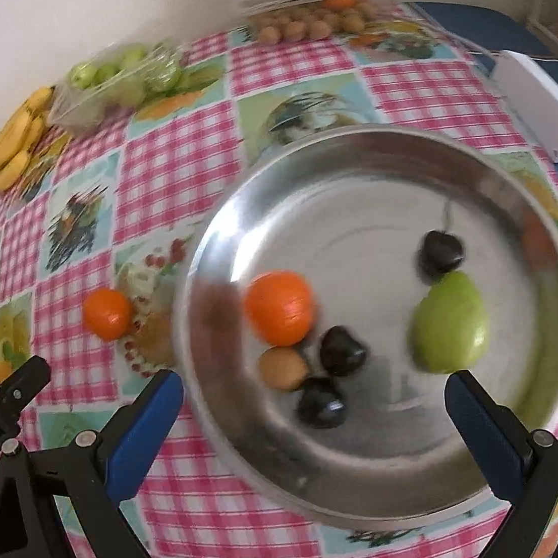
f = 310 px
### As the camera sees it, on which side, left or right, is the green fruit seen at <452, 323> free to be touched without a sideways swipe also catching the tangerine seen at <278, 302>?
right

### Cutting the photo along a vertical line between the tangerine seen at <278, 302> and the green fruit seen at <452, 323>, which half, left or right, would the green fruit seen at <452, 323> end up in?
right

